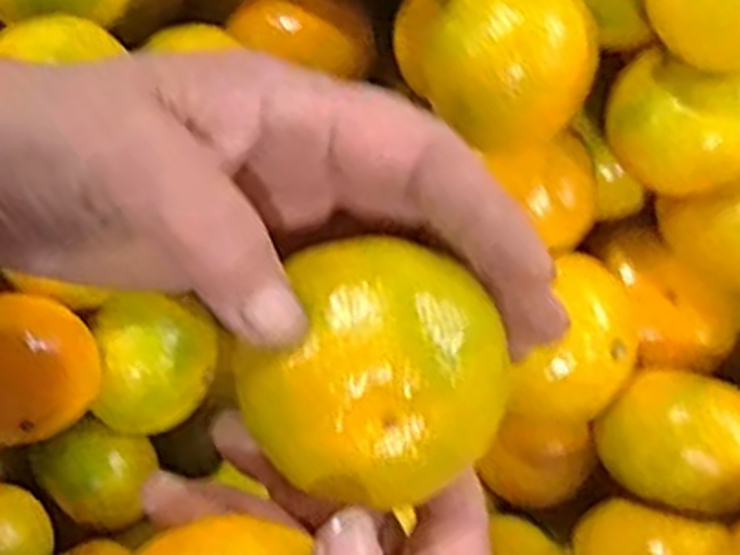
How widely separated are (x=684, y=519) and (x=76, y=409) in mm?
242

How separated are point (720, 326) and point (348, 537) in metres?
0.261

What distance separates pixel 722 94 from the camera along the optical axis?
391 mm

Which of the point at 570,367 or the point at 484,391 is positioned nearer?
the point at 484,391

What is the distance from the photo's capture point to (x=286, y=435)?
0.265 meters

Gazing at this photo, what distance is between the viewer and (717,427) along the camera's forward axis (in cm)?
41.2

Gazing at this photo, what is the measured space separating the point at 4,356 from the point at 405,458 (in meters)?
0.192

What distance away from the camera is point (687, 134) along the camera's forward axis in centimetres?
40.1

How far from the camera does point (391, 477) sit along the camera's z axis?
0.882ft

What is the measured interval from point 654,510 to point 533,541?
0.159 feet

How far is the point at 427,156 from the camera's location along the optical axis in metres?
0.264

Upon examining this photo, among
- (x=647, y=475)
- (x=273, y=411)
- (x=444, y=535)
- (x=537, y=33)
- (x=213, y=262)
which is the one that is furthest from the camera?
(x=647, y=475)

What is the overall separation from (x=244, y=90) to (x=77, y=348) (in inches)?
7.45

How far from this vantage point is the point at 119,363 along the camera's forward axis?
0.437m

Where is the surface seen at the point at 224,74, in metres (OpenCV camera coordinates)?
(-0.035, -0.049, 0.255)

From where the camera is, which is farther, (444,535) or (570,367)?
(570,367)

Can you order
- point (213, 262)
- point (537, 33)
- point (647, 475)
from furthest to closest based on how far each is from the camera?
point (647, 475)
point (537, 33)
point (213, 262)

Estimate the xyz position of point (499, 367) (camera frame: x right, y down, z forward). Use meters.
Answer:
(0.032, 0.022, 0.270)

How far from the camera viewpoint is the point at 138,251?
0.910 ft

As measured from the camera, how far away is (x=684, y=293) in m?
0.454

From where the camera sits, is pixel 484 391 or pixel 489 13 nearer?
pixel 484 391

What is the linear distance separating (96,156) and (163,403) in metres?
0.229

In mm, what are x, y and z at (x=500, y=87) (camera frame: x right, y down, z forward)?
(45, -66, 380)
